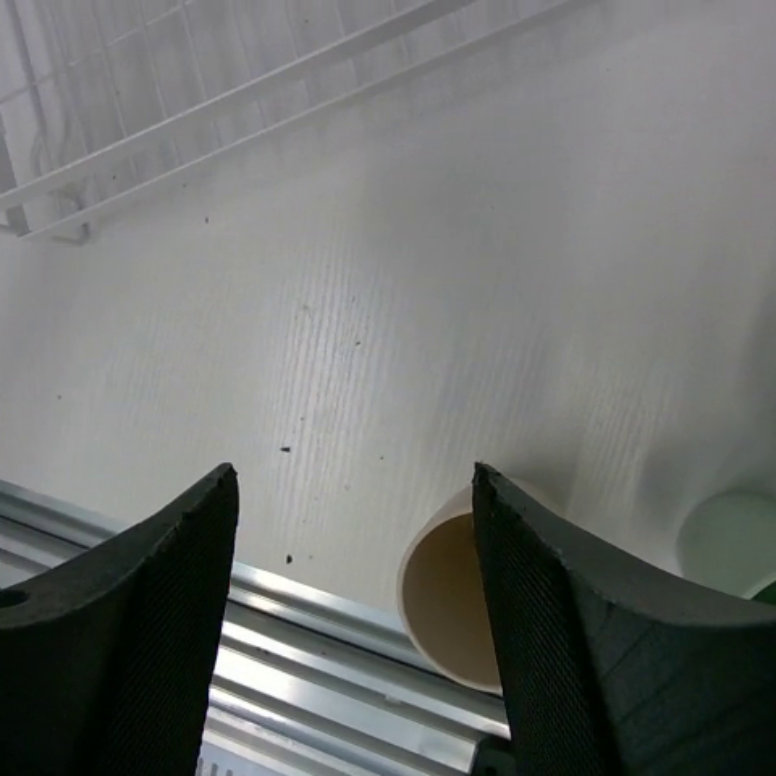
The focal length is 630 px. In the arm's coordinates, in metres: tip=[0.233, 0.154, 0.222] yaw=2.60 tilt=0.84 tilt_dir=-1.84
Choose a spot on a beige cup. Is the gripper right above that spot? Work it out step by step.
Beige cup: at (448, 607)
Going straight down, the gripper lands at: (465, 401)
Offset right in the picture ≈ 0.001 m
Offset up in the picture ≈ -0.088 m
Picture right, in the arm's axes = (cos(yaw), sin(yaw)) = (cos(2.60), sin(2.60)) = (-0.857, 0.516)
Picture up, in the arm's axes = (-sin(yaw), cos(yaw)) = (-0.516, -0.857)
Move = offset right · picture right + offset up · picture up = 0.001 · (-0.857, 0.516) + (-0.088) · (-0.516, -0.857) = (0.045, 0.076) m
Target = tip + move = (0.233, 0.154) + (0.045, 0.076) = (0.278, 0.230) m
Length of the move = √(0.045² + 0.076²) = 0.088 m
Lined up (within 0.02 m)? 0.088 ≥ 0.02, so no
